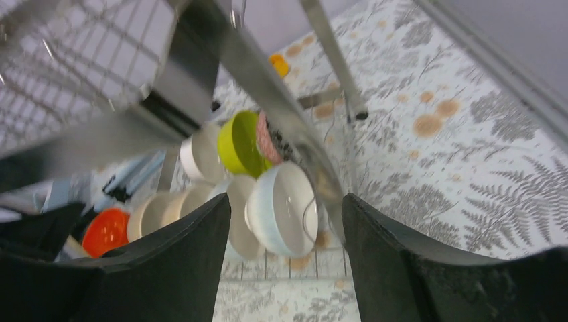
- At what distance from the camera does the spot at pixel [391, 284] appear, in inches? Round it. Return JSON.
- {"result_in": 3}
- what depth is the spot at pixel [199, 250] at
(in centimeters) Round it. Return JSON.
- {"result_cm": 10}
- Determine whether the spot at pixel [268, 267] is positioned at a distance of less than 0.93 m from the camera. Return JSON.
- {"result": true}
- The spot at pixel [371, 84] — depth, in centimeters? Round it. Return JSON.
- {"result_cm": 52}
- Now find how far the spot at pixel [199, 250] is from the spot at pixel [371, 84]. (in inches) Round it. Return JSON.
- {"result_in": 19}
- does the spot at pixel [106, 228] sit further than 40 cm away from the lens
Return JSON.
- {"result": true}
